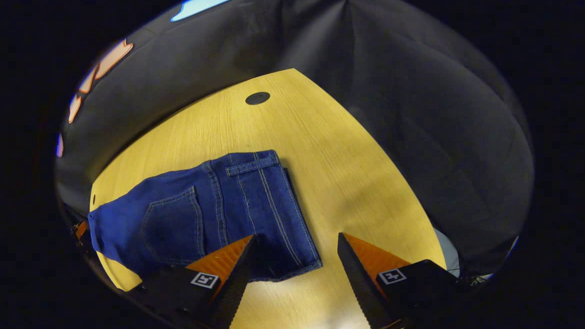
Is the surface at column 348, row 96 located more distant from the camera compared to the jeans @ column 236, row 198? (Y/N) Y
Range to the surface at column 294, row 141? 22.0 centimetres
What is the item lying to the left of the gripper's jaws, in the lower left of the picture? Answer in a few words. Folded dark blue jeans
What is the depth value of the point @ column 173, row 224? 14.9 centimetres
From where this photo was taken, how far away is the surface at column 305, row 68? 39.4 centimetres
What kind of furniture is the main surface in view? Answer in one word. Table
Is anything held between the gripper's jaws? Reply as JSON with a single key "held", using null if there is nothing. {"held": null}
